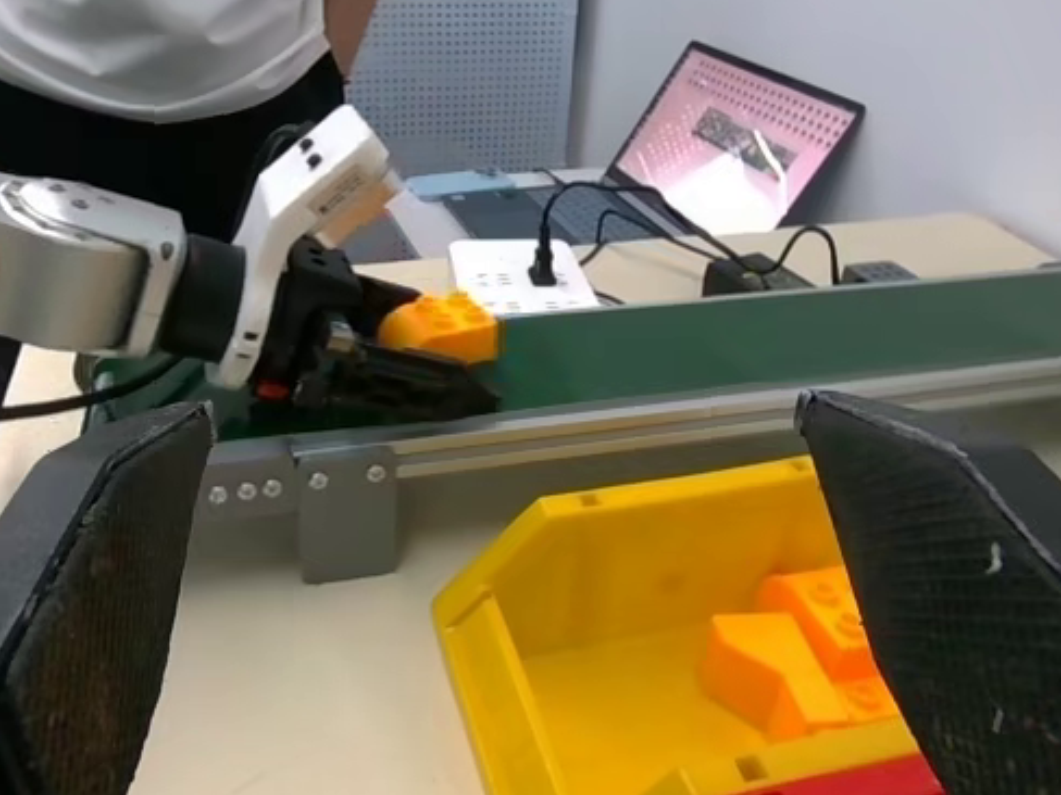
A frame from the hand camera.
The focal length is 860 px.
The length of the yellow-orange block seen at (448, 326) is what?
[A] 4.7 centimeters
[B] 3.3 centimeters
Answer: A
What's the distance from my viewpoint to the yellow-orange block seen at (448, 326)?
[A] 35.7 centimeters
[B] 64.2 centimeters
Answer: A
